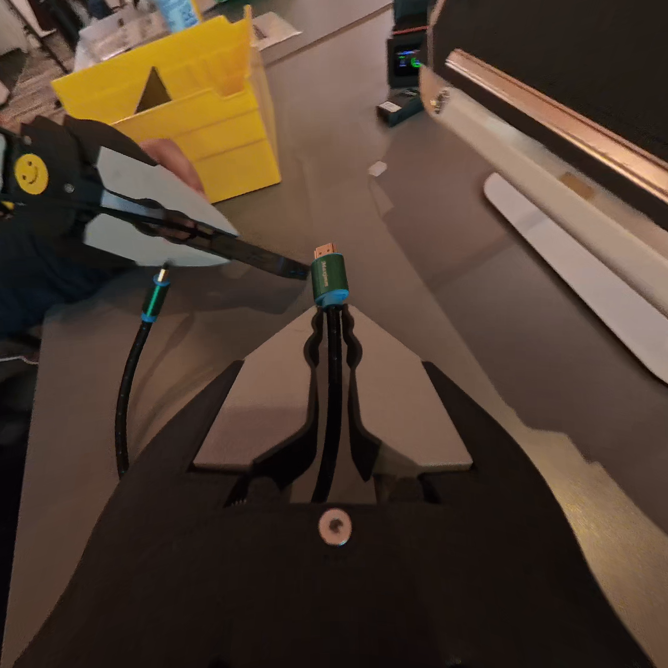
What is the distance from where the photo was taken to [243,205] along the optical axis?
1.071ft

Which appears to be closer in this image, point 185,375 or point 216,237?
point 216,237

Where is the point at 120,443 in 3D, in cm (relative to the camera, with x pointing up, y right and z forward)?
(-8.0, -15.7, 20.6)

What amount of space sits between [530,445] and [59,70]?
644.2 cm

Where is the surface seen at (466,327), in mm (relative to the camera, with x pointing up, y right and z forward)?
(4, 94, 200)

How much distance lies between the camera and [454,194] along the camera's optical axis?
0.263 m

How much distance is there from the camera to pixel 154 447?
6.7 cm

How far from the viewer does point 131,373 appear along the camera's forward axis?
21.6 cm

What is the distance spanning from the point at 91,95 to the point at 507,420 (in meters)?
0.607

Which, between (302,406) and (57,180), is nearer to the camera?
(302,406)

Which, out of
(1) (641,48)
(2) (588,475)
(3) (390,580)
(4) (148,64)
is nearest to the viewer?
(3) (390,580)

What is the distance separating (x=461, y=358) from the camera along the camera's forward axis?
0.625 feet

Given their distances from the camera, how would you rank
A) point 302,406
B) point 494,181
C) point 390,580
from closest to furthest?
point 390,580
point 302,406
point 494,181

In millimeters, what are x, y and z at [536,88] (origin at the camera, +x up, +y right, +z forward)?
(122, 101, 139)

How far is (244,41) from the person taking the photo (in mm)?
358

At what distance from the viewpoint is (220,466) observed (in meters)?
0.063

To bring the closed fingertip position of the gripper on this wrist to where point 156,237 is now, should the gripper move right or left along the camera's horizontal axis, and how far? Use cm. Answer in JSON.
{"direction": "left", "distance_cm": 11.9}

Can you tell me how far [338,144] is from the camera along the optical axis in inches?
13.50

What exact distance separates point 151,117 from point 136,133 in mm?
22

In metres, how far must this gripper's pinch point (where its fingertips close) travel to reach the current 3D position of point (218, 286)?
0.167

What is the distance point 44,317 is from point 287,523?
1.351 ft

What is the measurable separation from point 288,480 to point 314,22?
2.700 feet

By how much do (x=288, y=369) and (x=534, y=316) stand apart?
7.28 inches

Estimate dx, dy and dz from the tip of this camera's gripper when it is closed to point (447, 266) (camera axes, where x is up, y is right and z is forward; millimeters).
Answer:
(41, 93, 74)

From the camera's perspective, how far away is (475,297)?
0.209 metres

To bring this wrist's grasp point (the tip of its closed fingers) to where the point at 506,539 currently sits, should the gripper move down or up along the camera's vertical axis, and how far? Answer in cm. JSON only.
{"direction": "down", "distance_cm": 5.2}

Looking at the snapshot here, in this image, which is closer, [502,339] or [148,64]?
[502,339]
